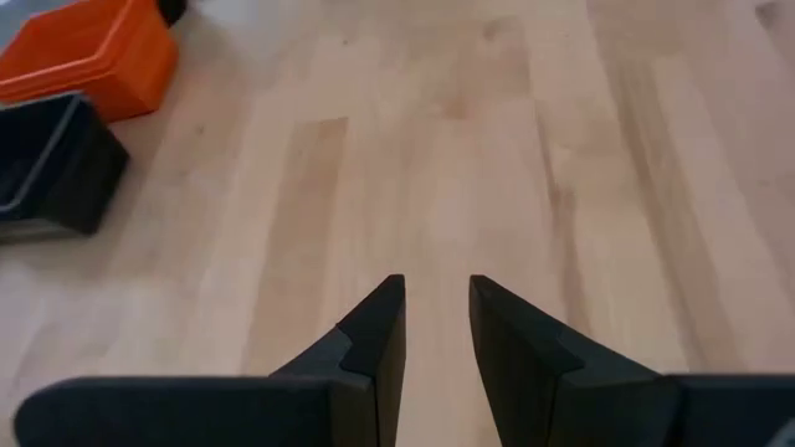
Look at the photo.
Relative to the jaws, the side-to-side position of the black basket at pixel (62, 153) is 270 mm to the left.
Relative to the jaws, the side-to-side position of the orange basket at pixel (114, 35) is 264 mm to the left.
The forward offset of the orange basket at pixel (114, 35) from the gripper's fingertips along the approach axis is 291 mm.
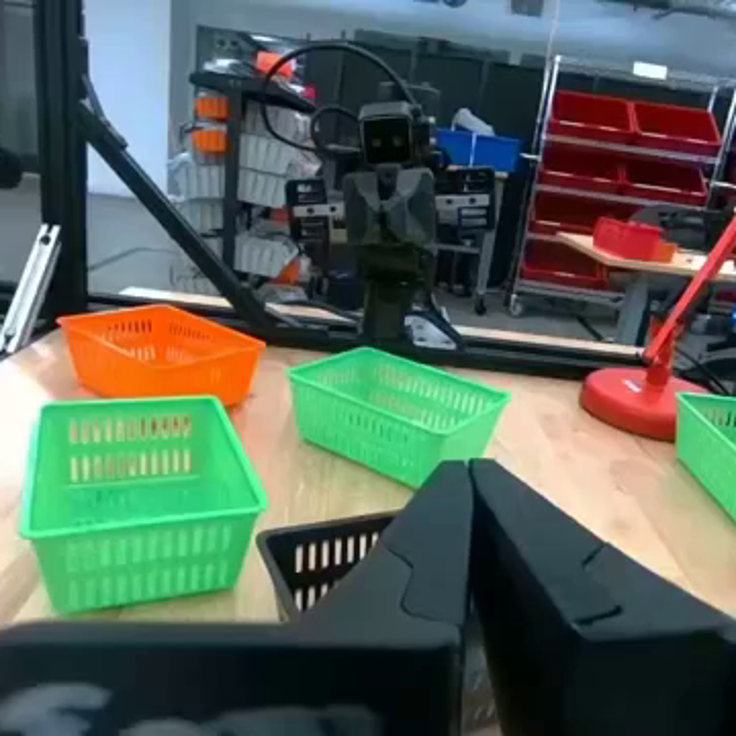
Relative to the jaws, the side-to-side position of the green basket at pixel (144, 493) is 175 mm to the left.
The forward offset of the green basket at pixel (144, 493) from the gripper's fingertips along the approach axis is 273 mm.
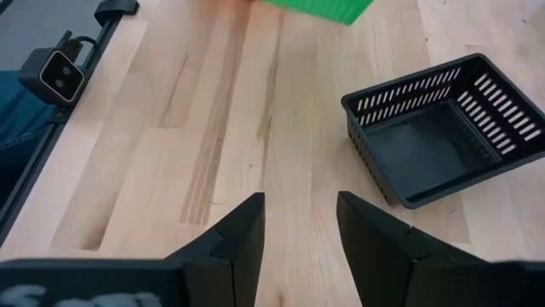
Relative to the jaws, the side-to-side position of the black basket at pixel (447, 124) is 170 mm to the right.
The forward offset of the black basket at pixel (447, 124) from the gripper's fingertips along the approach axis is 183 mm.
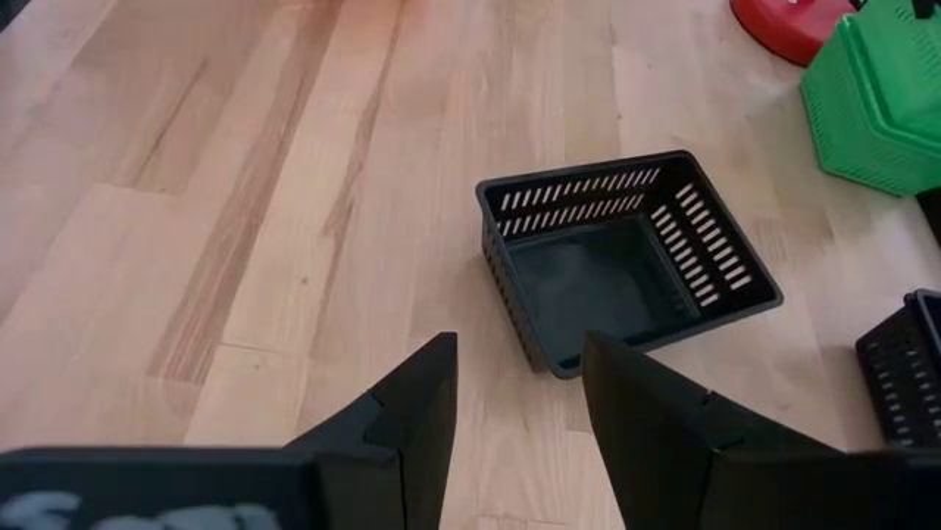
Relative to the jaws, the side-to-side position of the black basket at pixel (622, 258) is 88 mm to the right.
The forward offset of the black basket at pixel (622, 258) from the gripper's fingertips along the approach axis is 202 mm.
